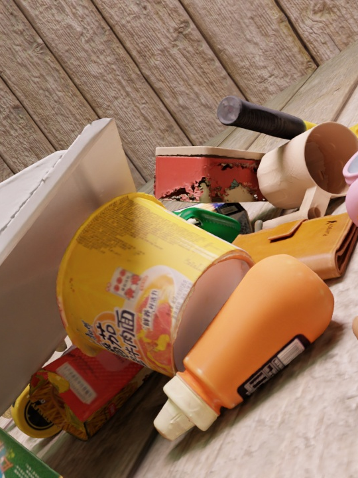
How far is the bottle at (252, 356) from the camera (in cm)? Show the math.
Edges: (315, 272), (157, 432)
Real size ≈ 15.5 cm
Apparent size = √((315 - 157)² + (432 - 272)²) = 225 px
Focal length ≈ 610 px
Depth = focal length × real size / apparent size = 610 × 15.5 / 225 = 42.0 cm
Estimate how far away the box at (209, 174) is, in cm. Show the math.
Edges: (155, 174), (257, 174)
Real size ≈ 12.8 cm
Apparent size = 257 - 155 = 102 px
Depth = focal length × real size / apparent size = 610 × 12.8 / 102 = 76.5 cm
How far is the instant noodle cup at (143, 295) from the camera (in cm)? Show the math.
Edges: (70, 240), (211, 323)
Real size ≈ 13.0 cm
Apparent size = √((211 - 70)² + (323 - 240)²) = 164 px
Depth = focal length × real size / apparent size = 610 × 13.0 / 164 = 48.4 cm
